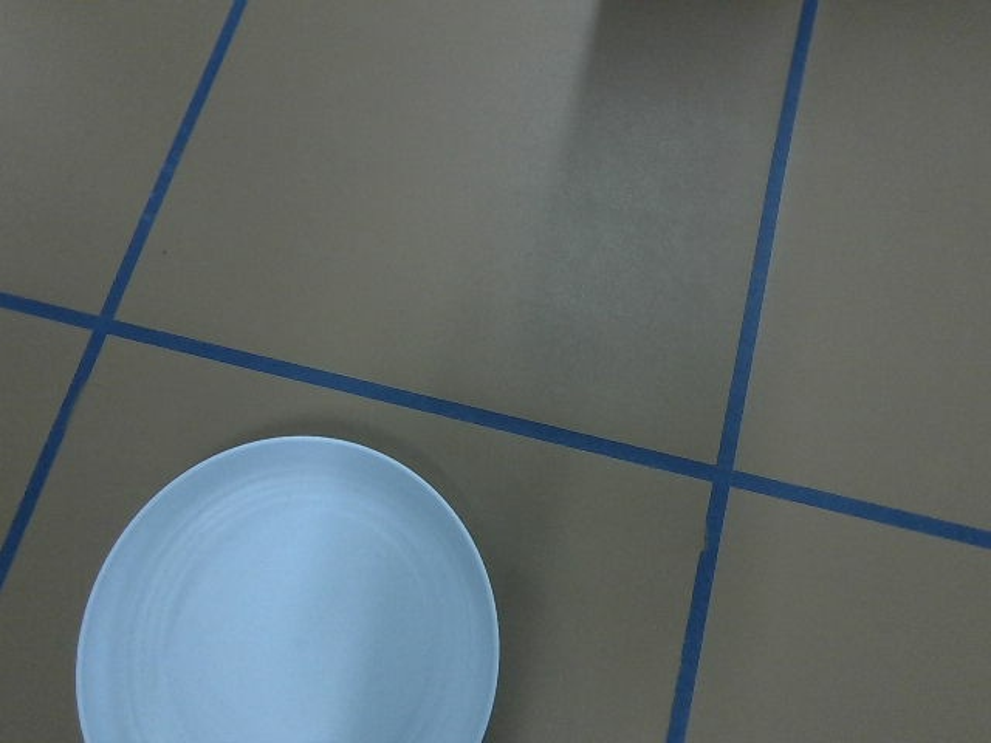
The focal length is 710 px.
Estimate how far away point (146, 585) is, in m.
0.407
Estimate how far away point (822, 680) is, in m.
0.399
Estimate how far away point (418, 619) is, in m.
0.410
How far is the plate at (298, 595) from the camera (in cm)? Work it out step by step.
Physical size: about 22.4 cm
Edge pixels: (93, 589), (490, 589)
Apparent size = 490 - 93 = 397 px
Depth = focal length * physical size / apparent size = 710 * 22.4 / 397 = 40.1 cm
